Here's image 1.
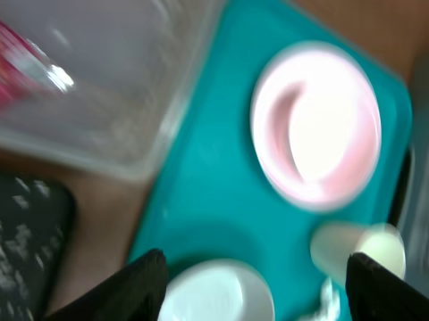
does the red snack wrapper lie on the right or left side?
left
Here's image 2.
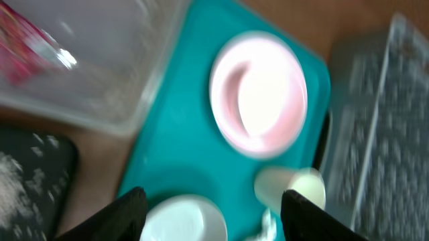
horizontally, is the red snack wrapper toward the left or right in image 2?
left
